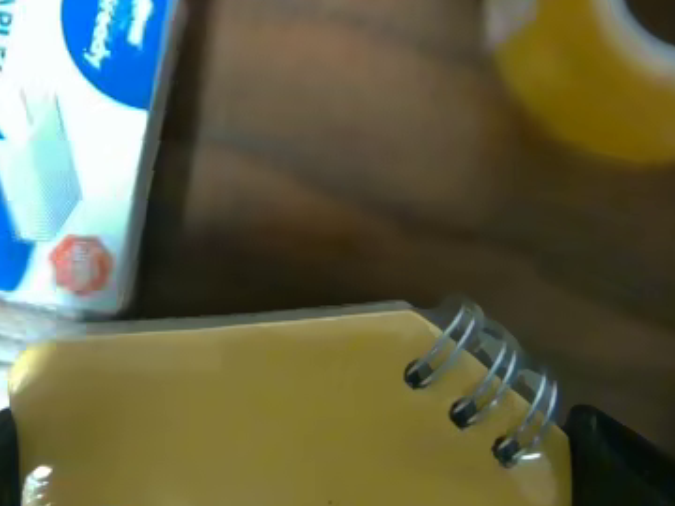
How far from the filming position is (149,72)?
0.087 meters

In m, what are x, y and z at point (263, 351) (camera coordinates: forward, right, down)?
(0.078, -0.010, 0.013)

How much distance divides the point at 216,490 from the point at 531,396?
42 mm

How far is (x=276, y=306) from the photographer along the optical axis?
0.346 feet

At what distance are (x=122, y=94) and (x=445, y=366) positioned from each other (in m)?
0.059

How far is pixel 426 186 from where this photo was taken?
0.107m

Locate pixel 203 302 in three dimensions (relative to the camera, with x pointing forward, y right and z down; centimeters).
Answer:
(10.4, -2.3, 0.9)

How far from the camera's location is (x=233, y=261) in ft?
0.343

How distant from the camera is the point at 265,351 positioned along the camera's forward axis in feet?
0.256

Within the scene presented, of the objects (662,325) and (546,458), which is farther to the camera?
(662,325)

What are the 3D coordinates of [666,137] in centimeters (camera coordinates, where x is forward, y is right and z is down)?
(9.5, 4.9, -1.7)

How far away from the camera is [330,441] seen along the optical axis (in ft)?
0.257

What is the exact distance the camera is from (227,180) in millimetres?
104

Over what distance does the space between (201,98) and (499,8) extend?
0.053 meters

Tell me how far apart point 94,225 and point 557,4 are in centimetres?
7.5

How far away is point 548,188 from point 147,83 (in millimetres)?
70

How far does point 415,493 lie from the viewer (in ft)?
0.259

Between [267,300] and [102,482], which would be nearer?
[102,482]

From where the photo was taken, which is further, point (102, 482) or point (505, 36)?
point (505, 36)

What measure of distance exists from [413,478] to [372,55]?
0.225 feet

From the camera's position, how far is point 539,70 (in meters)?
0.098
